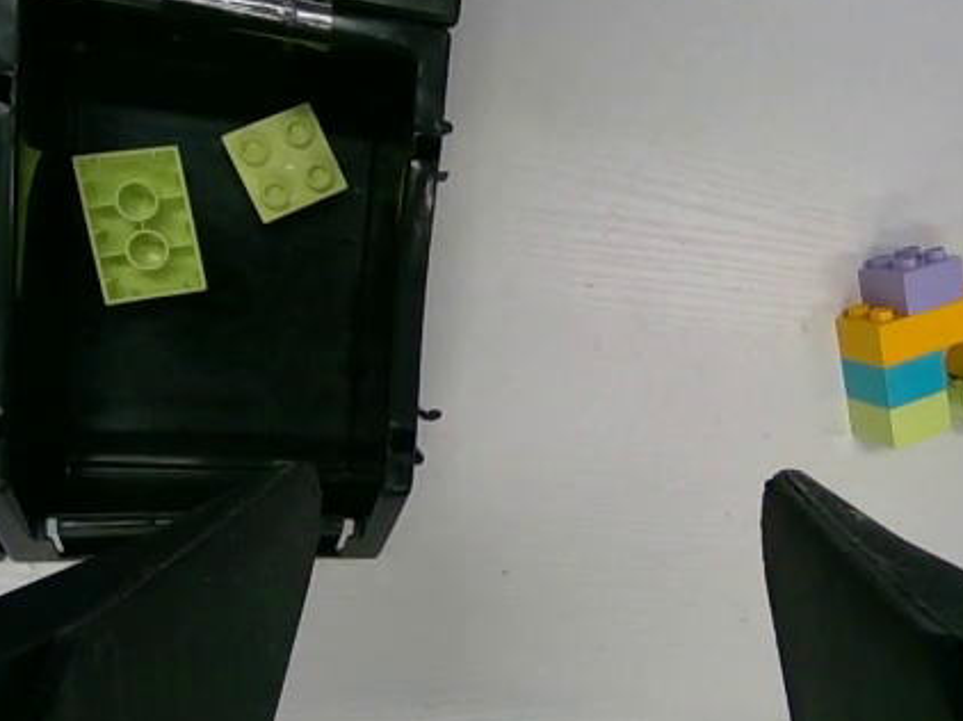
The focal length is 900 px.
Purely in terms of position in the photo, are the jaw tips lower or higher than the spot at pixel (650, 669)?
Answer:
higher
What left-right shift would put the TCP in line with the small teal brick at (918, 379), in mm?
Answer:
right 159 mm
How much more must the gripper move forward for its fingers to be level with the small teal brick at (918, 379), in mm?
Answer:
168 mm
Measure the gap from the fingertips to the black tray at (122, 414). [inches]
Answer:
8.8 in
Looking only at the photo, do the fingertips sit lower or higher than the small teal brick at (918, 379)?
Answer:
lower
